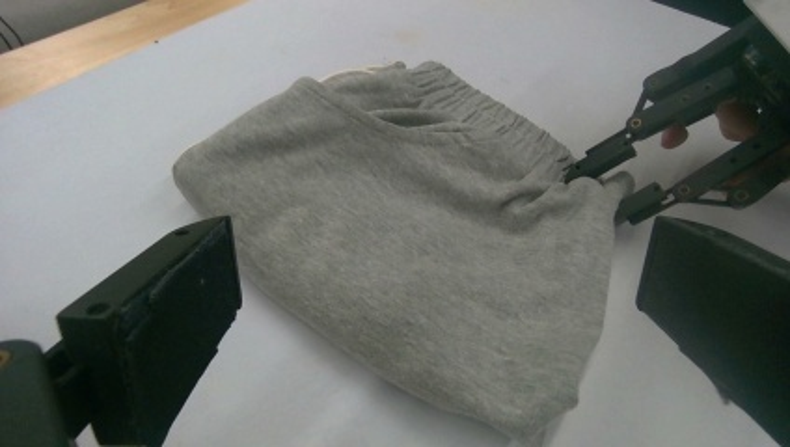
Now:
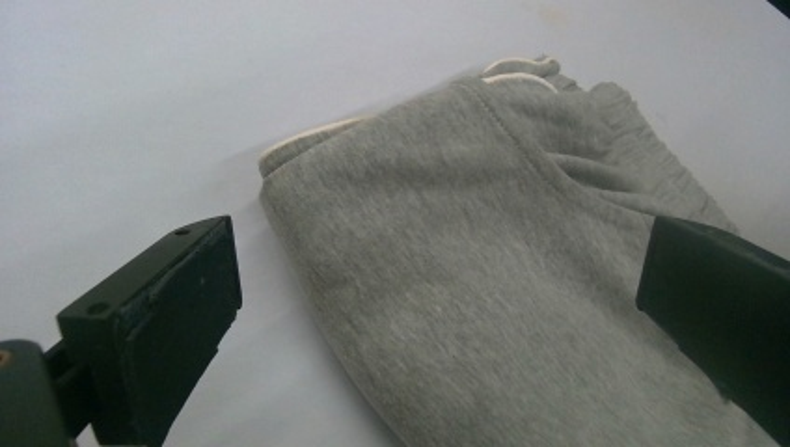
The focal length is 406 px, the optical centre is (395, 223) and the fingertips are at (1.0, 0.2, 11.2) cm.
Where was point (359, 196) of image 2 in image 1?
[237, 165]
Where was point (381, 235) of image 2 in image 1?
[255, 185]
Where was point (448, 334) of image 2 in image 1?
[308, 234]
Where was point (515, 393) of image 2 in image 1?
[360, 259]
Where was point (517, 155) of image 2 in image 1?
[342, 116]
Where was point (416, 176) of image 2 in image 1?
[274, 145]
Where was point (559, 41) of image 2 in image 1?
[415, 49]
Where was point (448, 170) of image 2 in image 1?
[295, 136]
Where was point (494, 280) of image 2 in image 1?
[344, 198]
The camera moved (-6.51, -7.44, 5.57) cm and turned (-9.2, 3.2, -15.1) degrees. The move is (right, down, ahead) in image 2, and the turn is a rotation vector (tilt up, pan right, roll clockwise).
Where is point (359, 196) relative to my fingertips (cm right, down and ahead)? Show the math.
Same point in image 1: (237, 165)
Lens distortion: small
With the camera's turn undone = (237, 165) rotated by (9.2, -3.2, 15.1) degrees = (234, 49)
Disparity in y = 49 - 196 = -147 px
Pixels from centre = 49 - 223 = -174 px
Depth = (focal length * move down - pixels from centre * move ahead) / disparity = (406 * (-7.44) - (-174) * 5.57) / (-147) = (-3020.64 - (-969.18)) / (-147) = -2051.46 / (-147) = 14.0 cm
Right of the camera = (x - centre x) * depth / focal length = (359 - 395) * 14.0 / 406 = -1.2 cm
Down from the camera = (y - centre y) * depth / focal length = (196 - 223) * 14.0 / 406 = -0.9 cm
From the fingertips = (right, down, depth) - fingertips = (-1.2, -0.9, 14.0) - (1.0, 0.2, 11.2) = (-2.2, -1.1, 2.8) cm
Is that point where the fingertips would close? no
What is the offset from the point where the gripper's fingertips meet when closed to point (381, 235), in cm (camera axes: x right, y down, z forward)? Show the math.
Same point in image 1: (255, 185)
Lens distortion: small
With the camera's turn undone = (255, 185) rotated by (9.2, -3.2, 15.1) degrees = (248, 76)
Disparity in y = 76 - 235 = -159 px
Pixels from centre = 76 - 223 = -147 px
Depth = (focal length * move down - pixels from centre * move ahead) / disparity = (406 * (-7.44) - (-147) * 5.57) / (-159) = (-3020.64 - (-818.79)) / (-159) = -2201.85 / (-159) = 13.8 cm
Right of the camera = (x - centre x) * depth / focal length = (381 - 395) * 13.8 / 406 = -0.5 cm
Down from the camera = (y - centre y) * depth / focal length = (235 - 223) * 13.8 / 406 = 0.4 cm
From the fingertips = (right, down, depth) - fingertips = (-0.5, 0.4, 13.8) - (1.0, 0.2, 11.2) = (-1.5, 0.2, 2.6) cm
Is that point where the fingertips would close? no
